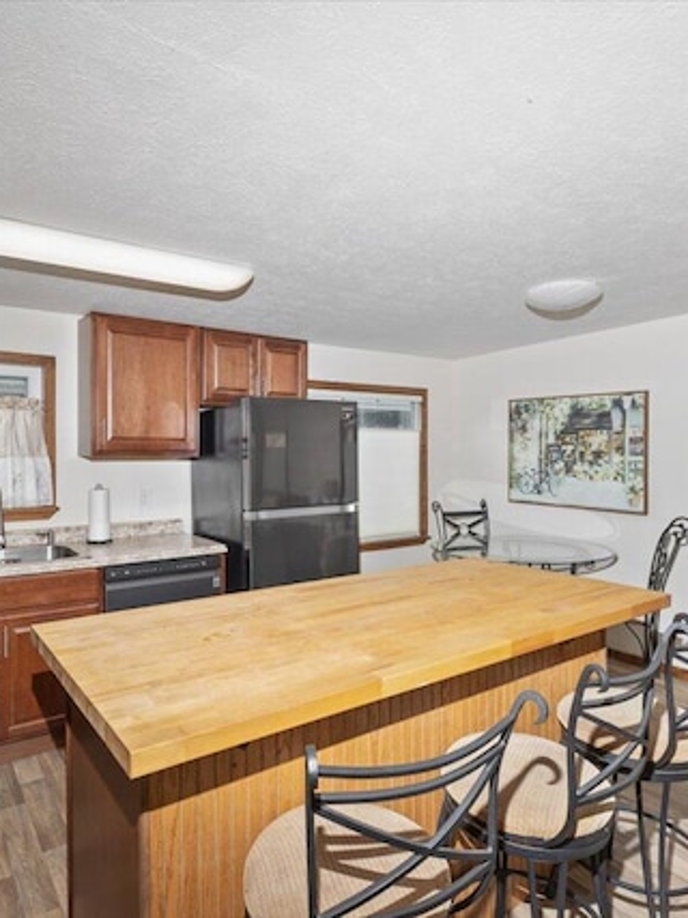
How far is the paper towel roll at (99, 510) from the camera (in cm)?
339.5
